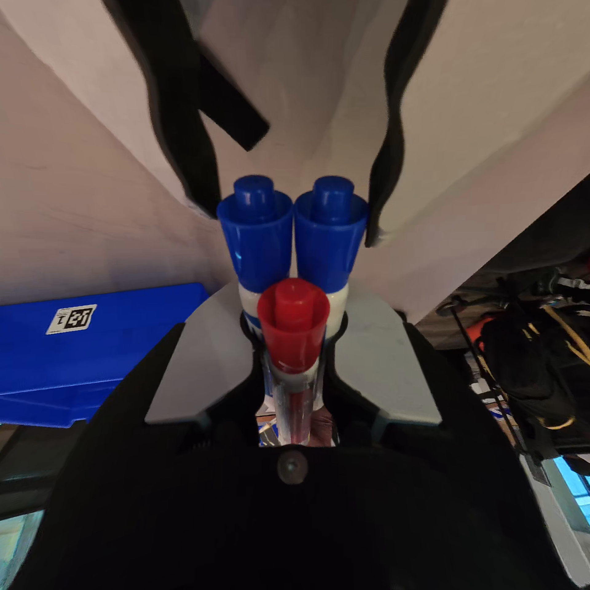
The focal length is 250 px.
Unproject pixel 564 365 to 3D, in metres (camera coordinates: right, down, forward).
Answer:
(1.261, 0.328, 1.158)

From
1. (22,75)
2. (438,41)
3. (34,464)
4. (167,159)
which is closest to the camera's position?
(438,41)

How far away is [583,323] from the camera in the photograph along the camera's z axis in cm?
123.6

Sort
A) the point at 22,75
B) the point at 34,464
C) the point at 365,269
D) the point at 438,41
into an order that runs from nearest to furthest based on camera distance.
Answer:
the point at 438,41 < the point at 22,75 < the point at 365,269 < the point at 34,464

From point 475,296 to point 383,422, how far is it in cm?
241.7

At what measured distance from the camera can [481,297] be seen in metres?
2.007

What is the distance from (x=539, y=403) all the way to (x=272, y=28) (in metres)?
1.658

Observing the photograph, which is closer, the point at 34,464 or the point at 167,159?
the point at 167,159

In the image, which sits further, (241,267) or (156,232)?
(156,232)

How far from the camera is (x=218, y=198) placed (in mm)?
78

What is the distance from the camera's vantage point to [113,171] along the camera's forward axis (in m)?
0.166

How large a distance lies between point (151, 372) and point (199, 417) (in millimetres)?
22

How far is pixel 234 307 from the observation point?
99 millimetres

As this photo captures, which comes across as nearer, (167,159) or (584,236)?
(167,159)

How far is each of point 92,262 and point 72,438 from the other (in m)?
1.204

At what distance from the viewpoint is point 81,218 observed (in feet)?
0.634

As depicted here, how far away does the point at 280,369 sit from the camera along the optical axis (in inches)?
3.09

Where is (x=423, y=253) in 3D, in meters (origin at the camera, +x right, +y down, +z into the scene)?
(0.143, -0.047, 0.276)

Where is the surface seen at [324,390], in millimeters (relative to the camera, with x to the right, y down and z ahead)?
(9, 30, 79)

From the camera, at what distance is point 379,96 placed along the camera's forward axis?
14.6cm

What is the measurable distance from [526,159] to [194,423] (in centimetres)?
27.6

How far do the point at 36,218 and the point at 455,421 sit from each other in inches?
11.18

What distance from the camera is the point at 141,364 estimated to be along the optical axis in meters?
0.076
